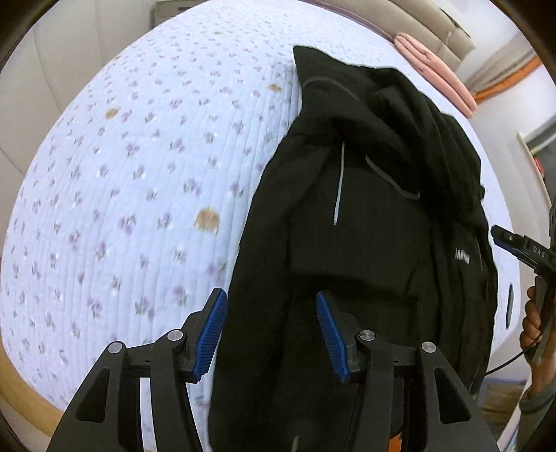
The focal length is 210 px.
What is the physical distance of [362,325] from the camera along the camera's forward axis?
0.157m

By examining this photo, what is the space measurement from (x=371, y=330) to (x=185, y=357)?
0.153m

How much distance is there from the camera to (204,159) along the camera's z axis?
0.586ft

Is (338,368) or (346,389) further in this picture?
(346,389)

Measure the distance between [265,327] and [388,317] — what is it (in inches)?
4.52

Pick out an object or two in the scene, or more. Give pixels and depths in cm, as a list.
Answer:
- quilted bedspread [138, 194]: 15.2 cm

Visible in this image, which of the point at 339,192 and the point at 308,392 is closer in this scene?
the point at 308,392

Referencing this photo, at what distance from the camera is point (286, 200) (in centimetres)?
14.5

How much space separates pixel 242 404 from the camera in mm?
120

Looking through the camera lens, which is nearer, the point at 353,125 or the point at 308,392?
the point at 308,392

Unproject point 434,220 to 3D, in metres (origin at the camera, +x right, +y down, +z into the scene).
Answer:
(0.214, -0.022, 0.229)

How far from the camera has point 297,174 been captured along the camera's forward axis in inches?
6.15

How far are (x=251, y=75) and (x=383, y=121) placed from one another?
190 millimetres

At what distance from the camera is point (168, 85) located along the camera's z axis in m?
0.197

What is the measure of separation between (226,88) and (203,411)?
33.7cm

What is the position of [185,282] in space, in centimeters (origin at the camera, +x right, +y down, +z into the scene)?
(-6.5, 3.3, 14.5)

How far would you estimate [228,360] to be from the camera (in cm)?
12.6

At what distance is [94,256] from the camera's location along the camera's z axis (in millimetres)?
127
